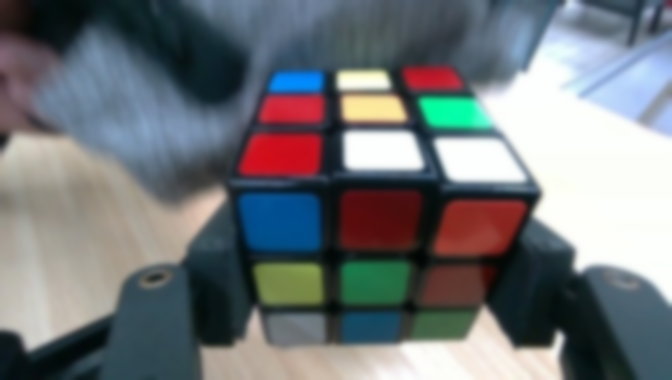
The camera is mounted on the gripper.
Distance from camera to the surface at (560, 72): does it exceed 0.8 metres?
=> Yes.
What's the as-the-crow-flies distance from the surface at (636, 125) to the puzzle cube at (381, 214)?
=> 0.491 metres.
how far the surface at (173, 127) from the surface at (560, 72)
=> 2.497 metres.
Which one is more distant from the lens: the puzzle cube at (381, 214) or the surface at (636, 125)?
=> The surface at (636, 125).
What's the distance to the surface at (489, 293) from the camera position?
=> 0.084 metres.
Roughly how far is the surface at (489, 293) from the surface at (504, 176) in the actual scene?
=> 0.034 metres.
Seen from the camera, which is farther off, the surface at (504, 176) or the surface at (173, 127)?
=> The surface at (173, 127).
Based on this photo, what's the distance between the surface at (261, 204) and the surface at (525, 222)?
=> 0.052 metres.
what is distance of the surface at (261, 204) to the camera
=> 0.064 metres.
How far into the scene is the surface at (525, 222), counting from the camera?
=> 0.068 metres.
